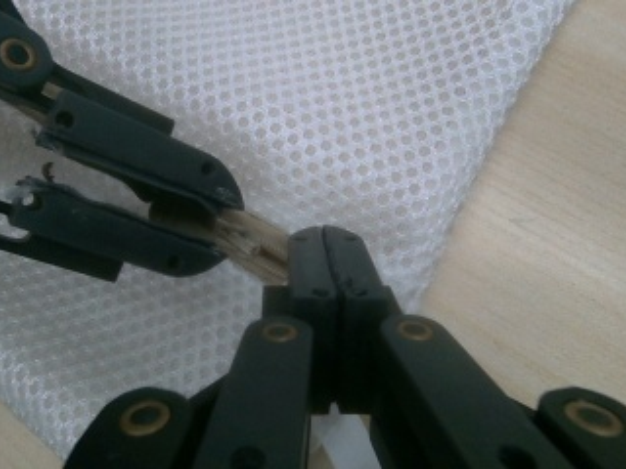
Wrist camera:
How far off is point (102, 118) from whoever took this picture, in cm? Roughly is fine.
8
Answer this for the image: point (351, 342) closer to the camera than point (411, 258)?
Yep.
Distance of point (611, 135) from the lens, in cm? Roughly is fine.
11
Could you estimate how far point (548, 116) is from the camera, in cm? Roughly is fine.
12
